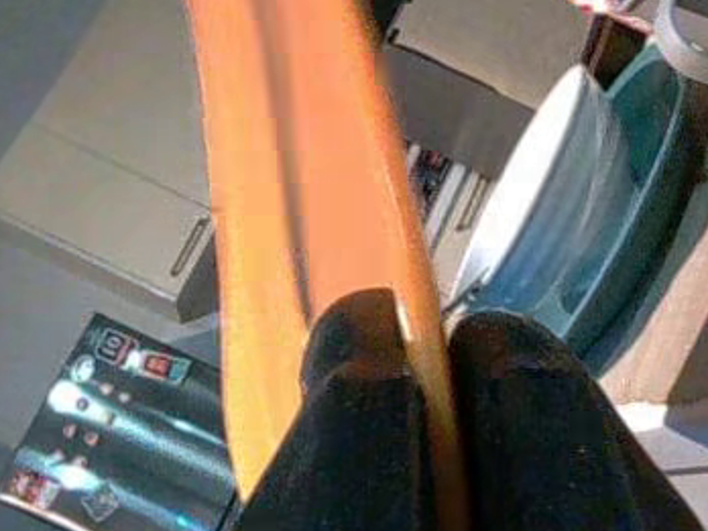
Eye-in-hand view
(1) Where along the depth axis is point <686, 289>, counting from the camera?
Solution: The camera is 34.4 centimeters from point <686, 289>.
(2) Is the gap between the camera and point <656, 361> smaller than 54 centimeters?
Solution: yep
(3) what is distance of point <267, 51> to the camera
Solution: 17.6 centimeters.
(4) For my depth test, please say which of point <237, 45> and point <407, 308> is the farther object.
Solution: My answer is point <237, 45>.
